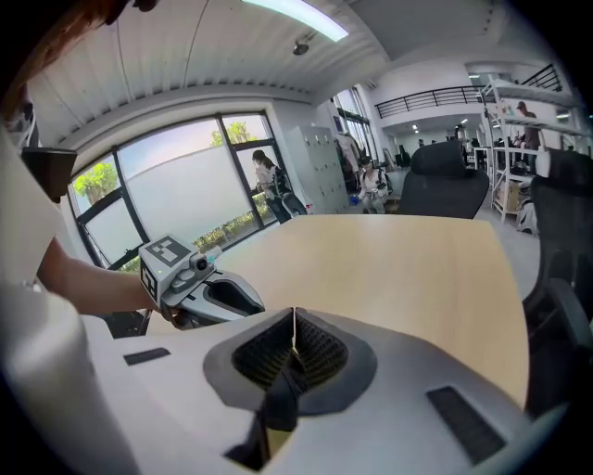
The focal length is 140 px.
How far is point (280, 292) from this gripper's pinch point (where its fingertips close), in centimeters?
26.2

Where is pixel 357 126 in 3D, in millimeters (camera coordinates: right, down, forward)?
(2186, -4013, 3920)

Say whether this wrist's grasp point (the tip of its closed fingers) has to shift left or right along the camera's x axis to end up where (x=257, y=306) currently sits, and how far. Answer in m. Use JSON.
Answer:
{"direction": "left", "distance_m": 0.046}

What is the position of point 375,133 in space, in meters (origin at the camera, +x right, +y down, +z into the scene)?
(3.326, -4.430, 4.497)

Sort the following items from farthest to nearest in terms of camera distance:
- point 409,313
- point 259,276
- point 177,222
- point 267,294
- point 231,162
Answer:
point 231,162 → point 177,222 → point 259,276 → point 267,294 → point 409,313

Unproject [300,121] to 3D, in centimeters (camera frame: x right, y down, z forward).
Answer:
(10.9, -241.2, 233.8)

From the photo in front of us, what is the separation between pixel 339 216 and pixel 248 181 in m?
2.063

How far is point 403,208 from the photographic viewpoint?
0.676 m

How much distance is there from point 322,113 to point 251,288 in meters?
4.040

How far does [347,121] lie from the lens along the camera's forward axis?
11.757ft

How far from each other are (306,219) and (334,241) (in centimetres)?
37.0

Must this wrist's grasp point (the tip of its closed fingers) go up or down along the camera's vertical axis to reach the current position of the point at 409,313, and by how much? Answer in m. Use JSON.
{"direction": "down", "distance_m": 0.072}

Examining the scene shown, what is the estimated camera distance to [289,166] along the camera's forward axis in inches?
98.66

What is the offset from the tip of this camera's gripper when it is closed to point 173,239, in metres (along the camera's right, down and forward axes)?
(-0.197, -0.054, 0.086)

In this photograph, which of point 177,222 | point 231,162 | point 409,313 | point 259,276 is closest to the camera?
point 409,313

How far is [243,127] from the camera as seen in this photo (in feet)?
6.665

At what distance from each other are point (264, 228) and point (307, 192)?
103.4 cm

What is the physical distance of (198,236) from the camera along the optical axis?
1888 millimetres

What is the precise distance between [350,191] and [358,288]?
3.370 metres

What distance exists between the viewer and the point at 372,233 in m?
0.449

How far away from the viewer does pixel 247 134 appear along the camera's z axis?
210.8 cm

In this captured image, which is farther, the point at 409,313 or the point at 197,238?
the point at 197,238

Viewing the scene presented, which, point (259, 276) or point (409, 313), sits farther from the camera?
point (259, 276)

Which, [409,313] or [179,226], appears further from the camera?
[179,226]

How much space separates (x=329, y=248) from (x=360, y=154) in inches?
144.12

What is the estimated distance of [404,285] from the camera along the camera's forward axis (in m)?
0.236

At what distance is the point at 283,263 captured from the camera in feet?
1.549
